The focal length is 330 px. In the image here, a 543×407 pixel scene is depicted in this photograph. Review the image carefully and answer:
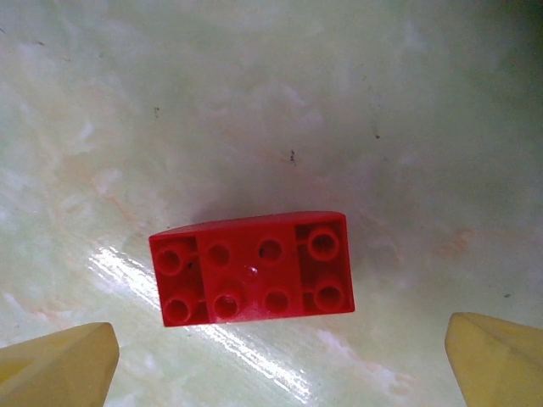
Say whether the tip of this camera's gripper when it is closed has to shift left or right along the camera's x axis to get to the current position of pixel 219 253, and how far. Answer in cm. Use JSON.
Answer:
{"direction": "left", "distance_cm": 1.9}

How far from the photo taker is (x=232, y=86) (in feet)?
0.38

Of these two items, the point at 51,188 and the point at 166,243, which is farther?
the point at 51,188

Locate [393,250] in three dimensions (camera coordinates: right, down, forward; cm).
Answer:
(4.3, 1.7, 11.9)

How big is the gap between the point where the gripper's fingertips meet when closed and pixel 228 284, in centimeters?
2.4

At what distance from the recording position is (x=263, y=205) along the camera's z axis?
121mm

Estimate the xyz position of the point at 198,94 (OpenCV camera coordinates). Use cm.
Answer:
(-2.7, -3.9, 11.9)

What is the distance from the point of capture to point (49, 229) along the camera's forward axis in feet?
0.43

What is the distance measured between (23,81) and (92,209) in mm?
54

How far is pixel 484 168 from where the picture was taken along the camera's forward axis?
11.3 cm

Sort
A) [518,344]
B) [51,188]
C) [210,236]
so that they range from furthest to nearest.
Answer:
[51,188], [210,236], [518,344]

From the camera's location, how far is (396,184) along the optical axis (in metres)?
0.12

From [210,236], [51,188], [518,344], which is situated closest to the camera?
[518,344]

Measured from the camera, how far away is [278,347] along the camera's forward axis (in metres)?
0.13

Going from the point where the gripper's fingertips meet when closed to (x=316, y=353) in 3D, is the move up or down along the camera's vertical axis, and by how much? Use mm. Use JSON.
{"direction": "down", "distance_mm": 21}

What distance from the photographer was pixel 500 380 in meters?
0.07

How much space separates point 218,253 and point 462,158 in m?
0.09

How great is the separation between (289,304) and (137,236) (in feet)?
0.21

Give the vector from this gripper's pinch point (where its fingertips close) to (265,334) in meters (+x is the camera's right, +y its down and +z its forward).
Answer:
(-0.005, 0.014, 0.035)

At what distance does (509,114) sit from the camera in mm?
110

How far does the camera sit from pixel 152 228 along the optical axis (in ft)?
0.41

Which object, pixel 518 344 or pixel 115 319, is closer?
pixel 518 344

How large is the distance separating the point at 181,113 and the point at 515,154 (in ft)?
0.39

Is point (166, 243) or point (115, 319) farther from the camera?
point (115, 319)

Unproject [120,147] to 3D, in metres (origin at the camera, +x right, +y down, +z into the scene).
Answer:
(-0.058, -0.021, 0.124)

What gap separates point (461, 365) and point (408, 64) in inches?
3.68
